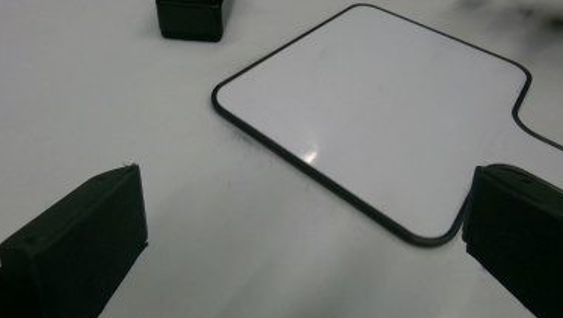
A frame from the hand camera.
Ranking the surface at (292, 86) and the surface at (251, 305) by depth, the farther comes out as the surface at (292, 86).
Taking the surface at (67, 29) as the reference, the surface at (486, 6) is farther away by 90 mm.
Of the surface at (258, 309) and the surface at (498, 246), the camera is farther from the surface at (258, 309).
